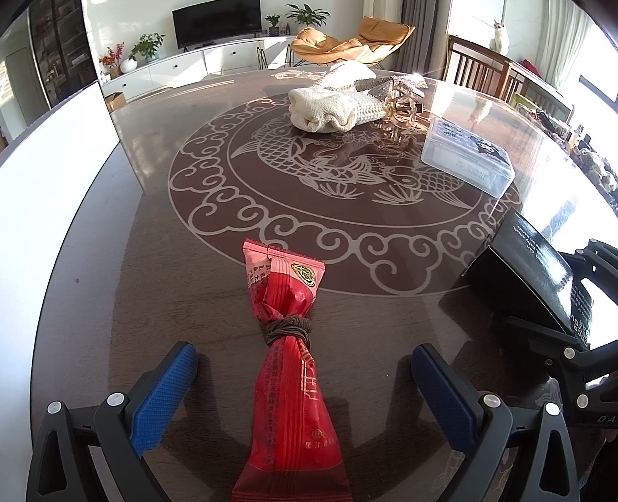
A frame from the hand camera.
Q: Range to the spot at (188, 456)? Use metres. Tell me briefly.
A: In camera coordinates, the spot at (188, 456) has a depth of 0.074 metres.
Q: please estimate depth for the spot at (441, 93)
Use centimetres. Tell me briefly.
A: The spot at (441, 93) lies at roughly 38.6 centimetres from the camera.
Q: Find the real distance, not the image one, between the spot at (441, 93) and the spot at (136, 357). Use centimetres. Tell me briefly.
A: The distance separating the spot at (441, 93) and the spot at (136, 357) is roughly 58.3 centimetres.
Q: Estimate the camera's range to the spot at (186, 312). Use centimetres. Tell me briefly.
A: The estimated depth of the spot at (186, 312) from the camera is 11.7 centimetres.
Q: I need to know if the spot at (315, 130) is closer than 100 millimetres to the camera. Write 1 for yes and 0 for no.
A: 0
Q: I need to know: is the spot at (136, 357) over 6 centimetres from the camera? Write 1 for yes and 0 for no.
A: 1
